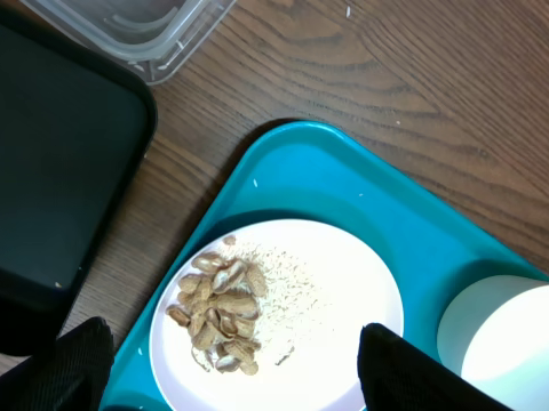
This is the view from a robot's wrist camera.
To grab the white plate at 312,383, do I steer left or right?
Right.
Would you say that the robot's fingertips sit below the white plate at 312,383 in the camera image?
No.
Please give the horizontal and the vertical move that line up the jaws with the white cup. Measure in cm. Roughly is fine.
24 cm to the right / 16 cm down.
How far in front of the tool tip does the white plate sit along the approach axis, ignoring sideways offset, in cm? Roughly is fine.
About 13 cm.
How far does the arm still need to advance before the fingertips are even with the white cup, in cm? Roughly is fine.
About 16 cm.
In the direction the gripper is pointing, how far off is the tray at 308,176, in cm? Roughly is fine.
About 17 cm.
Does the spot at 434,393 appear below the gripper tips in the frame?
Yes.
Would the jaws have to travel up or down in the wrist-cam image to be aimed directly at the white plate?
Down.
